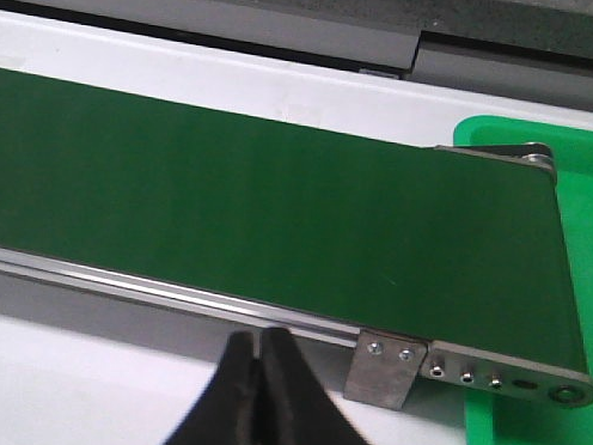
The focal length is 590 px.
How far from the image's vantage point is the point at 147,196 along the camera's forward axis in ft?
1.116

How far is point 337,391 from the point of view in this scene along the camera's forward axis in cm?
34.6

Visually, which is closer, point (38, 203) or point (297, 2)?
point (38, 203)

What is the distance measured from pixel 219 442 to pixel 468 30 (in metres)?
0.506

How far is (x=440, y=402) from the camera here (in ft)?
1.147

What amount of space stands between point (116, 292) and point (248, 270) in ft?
0.231

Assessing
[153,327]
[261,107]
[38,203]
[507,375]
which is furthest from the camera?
[261,107]

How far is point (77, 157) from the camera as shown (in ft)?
1.165

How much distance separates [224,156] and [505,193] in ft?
0.576

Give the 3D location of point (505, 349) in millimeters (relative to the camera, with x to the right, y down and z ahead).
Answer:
(101, 62, 295)

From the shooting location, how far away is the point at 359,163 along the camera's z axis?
379mm

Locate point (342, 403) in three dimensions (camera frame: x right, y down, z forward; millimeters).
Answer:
(26, 104, 343)

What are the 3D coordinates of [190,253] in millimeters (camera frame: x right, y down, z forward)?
(-57, 17, 316)

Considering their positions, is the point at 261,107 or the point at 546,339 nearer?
the point at 546,339

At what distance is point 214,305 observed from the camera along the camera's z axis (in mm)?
302

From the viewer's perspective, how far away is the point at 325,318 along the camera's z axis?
0.299m

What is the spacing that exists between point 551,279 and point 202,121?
23.1cm

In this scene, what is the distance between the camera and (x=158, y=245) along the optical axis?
0.317 metres

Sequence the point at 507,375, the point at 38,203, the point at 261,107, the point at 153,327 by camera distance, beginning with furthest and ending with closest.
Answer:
the point at 261,107
the point at 153,327
the point at 38,203
the point at 507,375

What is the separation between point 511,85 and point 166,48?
328mm

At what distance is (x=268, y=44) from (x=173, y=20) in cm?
9.5

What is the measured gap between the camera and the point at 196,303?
30.3cm

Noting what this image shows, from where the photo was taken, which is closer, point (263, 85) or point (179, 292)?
point (179, 292)
